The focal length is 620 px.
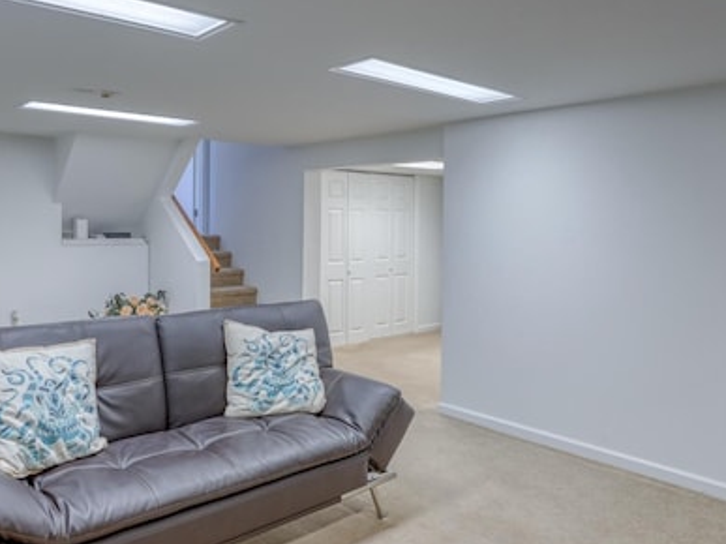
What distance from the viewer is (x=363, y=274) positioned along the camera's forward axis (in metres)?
6.80

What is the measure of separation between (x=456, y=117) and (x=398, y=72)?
1.17 meters

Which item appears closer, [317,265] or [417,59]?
[417,59]

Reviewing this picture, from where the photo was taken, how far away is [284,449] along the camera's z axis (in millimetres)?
2572

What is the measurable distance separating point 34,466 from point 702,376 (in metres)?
3.24

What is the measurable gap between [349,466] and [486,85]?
6.62 feet

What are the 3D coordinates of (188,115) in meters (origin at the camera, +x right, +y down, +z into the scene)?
(-1.20, -1.07, 4.06)

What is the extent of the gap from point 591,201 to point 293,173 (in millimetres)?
3029

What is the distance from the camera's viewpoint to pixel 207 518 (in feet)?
7.44

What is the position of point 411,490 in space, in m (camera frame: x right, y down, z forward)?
(0.24, 1.13, 3.33)

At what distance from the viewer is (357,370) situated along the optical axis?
5755 millimetres

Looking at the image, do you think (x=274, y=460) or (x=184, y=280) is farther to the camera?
(x=184, y=280)

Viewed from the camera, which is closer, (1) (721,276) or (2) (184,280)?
(1) (721,276)

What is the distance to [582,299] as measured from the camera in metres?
3.91

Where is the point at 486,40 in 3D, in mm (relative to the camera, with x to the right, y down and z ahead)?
(486, -922, 2431)

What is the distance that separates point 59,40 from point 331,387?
2014 millimetres

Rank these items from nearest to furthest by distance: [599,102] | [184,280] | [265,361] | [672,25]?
[672,25] < [265,361] < [599,102] < [184,280]

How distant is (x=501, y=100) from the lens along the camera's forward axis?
3687 millimetres

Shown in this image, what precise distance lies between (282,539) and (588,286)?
231 centimetres

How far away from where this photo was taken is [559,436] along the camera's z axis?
160 inches

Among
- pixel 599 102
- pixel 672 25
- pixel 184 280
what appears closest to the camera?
pixel 672 25

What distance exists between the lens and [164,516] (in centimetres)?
216

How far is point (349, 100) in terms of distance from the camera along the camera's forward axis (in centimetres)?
360
